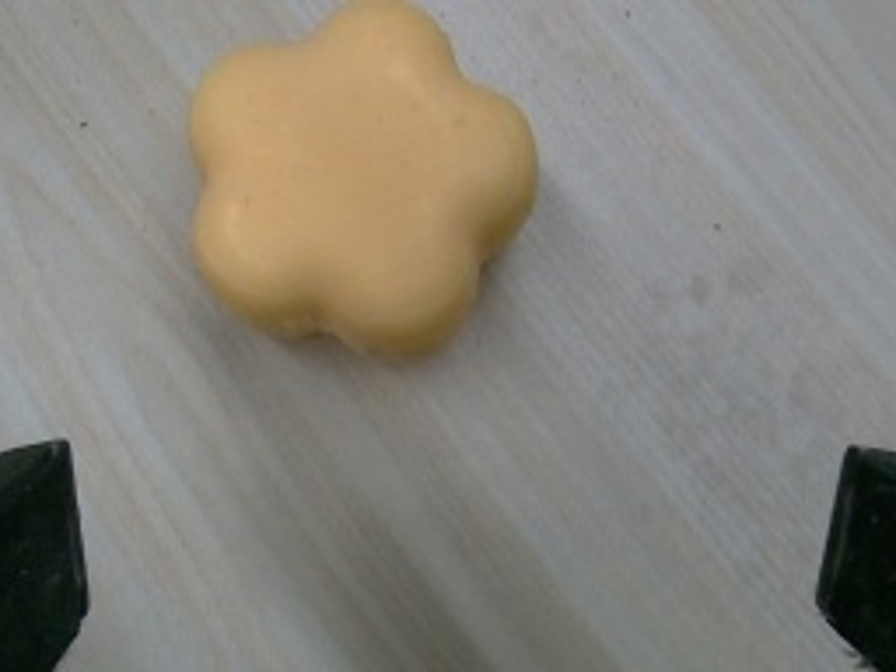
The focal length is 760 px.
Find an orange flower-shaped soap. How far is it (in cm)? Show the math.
Location: (369, 169)
Endpoints: (201, 178), (537, 178)
Span in the image = 537 − 201 = 336 px
Physical span ≈ 6.0 cm
Distance = focal length × physical span ÷ span in the image = 760 × 6.0 ÷ 336 = 13.6 cm
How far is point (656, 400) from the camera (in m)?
0.16
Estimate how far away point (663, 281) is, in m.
0.16
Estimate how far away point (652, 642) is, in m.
0.15
